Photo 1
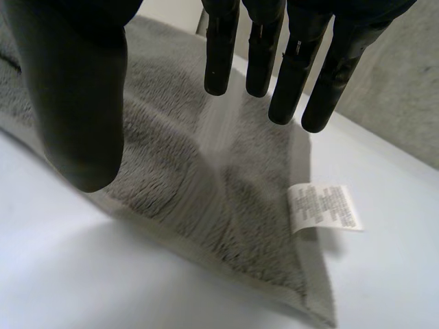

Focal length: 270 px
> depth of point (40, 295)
approximately 15.0cm
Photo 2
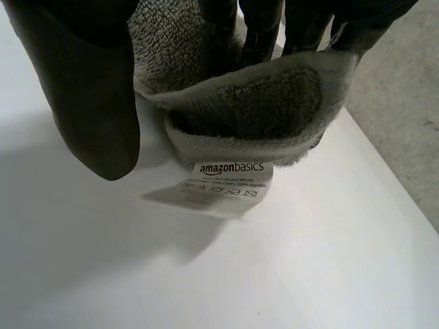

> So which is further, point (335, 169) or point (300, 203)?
point (335, 169)
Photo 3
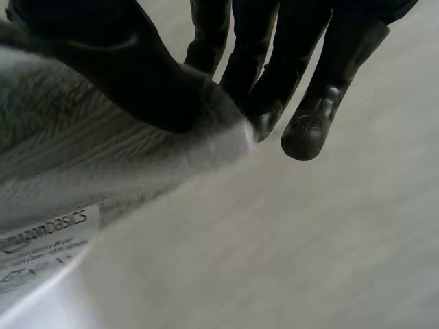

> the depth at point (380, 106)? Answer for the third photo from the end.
approximately 58.0cm
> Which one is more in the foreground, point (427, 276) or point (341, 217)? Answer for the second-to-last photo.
point (341, 217)
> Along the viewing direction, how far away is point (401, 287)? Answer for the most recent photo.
approximately 53.3cm
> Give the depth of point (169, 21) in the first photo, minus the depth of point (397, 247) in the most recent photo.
29.1cm
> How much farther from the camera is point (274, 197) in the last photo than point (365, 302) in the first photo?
34.6cm
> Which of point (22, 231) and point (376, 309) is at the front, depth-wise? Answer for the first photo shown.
point (22, 231)
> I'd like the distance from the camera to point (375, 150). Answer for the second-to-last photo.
approximately 58.6cm
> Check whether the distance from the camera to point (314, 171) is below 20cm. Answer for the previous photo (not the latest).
no
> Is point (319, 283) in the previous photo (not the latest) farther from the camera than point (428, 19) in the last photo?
no
